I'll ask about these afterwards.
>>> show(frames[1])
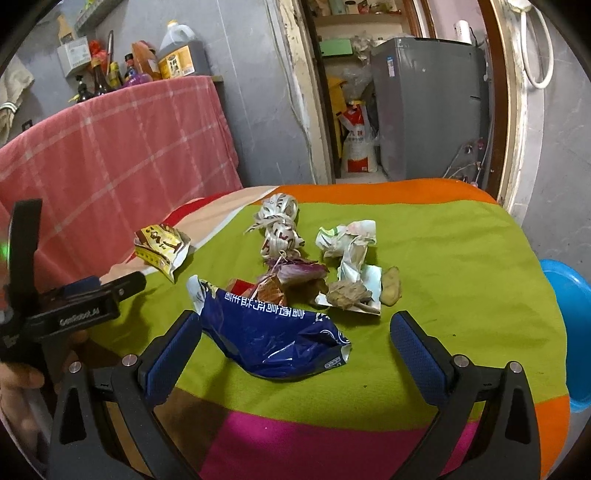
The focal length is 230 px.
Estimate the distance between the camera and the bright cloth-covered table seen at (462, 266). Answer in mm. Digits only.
138

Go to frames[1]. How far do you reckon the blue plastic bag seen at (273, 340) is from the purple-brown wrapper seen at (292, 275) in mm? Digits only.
43

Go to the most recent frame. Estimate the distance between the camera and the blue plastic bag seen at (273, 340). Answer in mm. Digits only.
113

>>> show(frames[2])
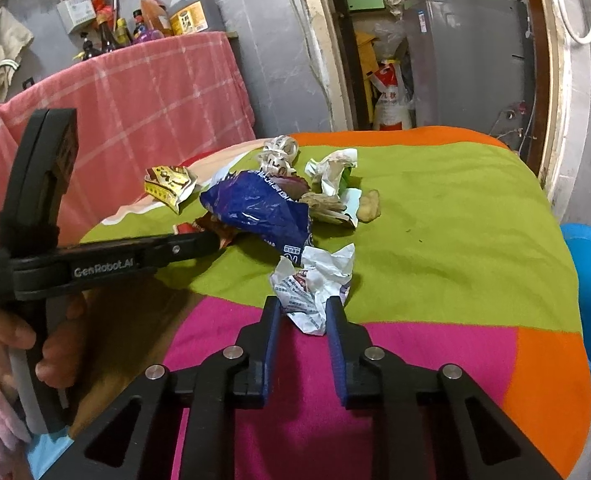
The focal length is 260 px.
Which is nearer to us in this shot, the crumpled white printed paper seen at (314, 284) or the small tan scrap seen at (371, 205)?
crumpled white printed paper

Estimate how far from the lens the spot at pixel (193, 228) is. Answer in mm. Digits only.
183

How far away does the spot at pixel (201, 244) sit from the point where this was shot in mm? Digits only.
171

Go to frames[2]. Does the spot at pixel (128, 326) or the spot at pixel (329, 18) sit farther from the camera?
spot at pixel (329, 18)

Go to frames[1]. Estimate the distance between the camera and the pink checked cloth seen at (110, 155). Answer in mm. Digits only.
233

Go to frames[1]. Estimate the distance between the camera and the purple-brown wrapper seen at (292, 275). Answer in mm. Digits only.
141

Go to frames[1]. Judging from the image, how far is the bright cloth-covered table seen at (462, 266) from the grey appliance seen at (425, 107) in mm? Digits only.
960

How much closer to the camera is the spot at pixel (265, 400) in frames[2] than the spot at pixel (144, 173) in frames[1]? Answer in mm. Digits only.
238

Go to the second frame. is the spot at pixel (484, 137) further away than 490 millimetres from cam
No

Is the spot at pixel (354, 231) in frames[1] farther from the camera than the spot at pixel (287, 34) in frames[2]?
No

